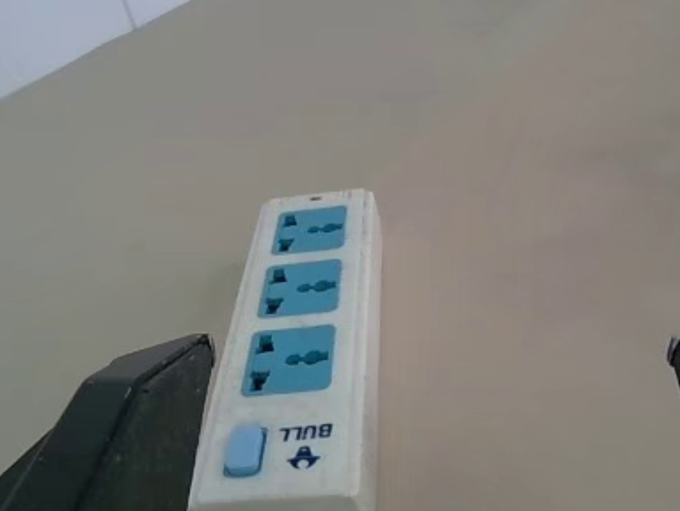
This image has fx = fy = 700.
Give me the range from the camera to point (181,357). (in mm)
approximately 92 mm

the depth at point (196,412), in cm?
approximately 9.7 cm

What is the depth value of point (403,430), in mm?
approximately 253 mm

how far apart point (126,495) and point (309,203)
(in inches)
approximately 9.7 in

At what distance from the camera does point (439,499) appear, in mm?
approximately 228 mm

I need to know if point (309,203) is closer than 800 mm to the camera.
yes

